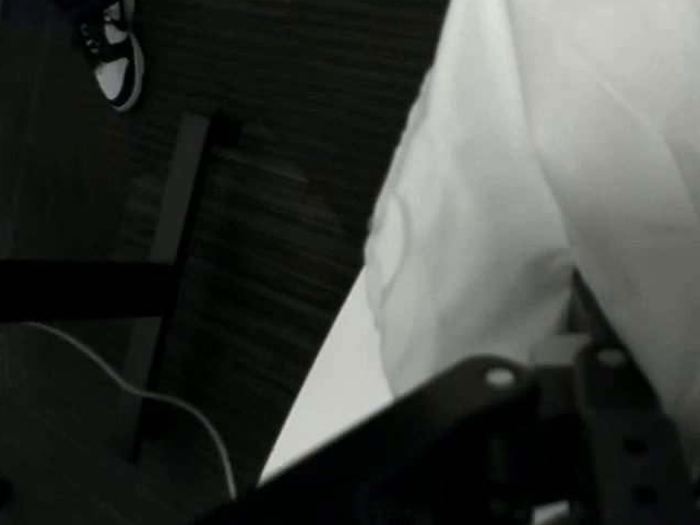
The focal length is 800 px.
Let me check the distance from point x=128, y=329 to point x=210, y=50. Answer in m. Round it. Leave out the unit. 0.5
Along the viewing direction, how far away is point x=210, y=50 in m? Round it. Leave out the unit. 1.3
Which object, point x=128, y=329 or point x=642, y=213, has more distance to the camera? point x=128, y=329
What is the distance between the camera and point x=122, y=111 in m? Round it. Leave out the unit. 1.5
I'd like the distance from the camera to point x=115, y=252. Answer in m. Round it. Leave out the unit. 1.5
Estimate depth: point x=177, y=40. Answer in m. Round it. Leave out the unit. 1.4
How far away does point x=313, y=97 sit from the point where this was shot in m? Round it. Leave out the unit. 1.2
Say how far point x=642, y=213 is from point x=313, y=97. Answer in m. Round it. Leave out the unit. 1.1
